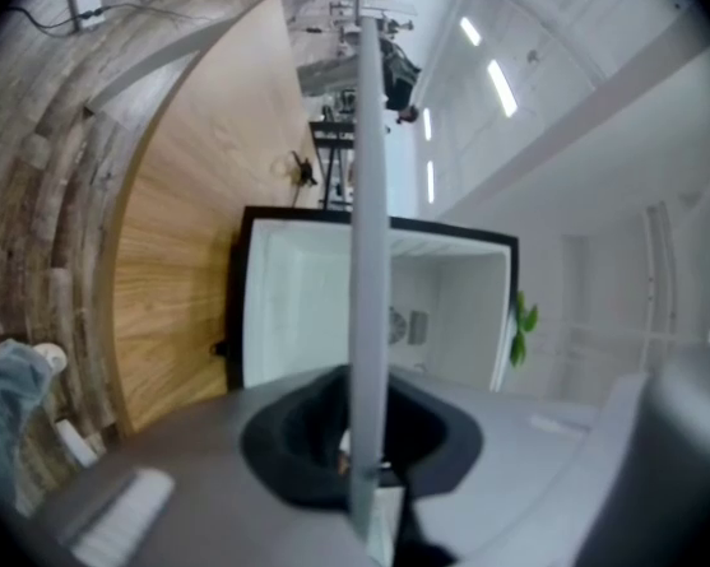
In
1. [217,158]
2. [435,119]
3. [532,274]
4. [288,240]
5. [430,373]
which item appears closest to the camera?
[217,158]

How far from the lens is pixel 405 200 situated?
440.1 centimetres

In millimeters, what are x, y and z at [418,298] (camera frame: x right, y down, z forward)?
(158, 39, 466)

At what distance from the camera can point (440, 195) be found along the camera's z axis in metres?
3.73

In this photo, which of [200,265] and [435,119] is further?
[435,119]

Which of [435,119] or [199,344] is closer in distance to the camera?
[199,344]

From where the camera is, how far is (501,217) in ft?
5.51

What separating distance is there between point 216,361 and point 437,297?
48.1 cm

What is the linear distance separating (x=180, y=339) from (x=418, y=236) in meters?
0.34

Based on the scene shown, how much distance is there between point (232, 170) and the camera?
23.3cm

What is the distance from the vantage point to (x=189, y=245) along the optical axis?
18.1 centimetres

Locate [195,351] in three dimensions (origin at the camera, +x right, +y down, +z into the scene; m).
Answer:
(-0.206, 0.092, 0.203)

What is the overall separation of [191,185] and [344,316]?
38.8 cm

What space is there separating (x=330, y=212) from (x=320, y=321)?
11.24 inches

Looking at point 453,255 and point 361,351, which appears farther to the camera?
point 453,255

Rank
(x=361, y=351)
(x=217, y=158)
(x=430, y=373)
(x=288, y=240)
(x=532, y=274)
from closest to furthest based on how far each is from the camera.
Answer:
(x=361, y=351), (x=217, y=158), (x=288, y=240), (x=430, y=373), (x=532, y=274)

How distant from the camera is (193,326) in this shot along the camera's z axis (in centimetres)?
19.9

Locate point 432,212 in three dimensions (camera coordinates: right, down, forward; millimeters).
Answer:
(1764, -1598, 3984)

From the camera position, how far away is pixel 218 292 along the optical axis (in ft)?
0.82

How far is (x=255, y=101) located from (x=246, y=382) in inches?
18.55

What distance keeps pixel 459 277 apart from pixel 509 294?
4.88 inches

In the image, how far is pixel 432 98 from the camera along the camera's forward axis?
10.133 ft

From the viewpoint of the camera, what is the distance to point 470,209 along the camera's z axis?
1.78 meters
